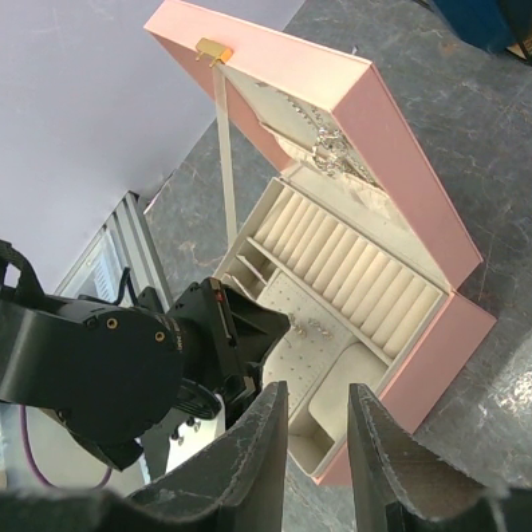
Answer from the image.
### Of the right or left border of the picture, which does the box located at (351, 244) sit away from?
left

### Should a rope on the box located at (351, 244) be pulled leftwards to centre it in the frame?
yes

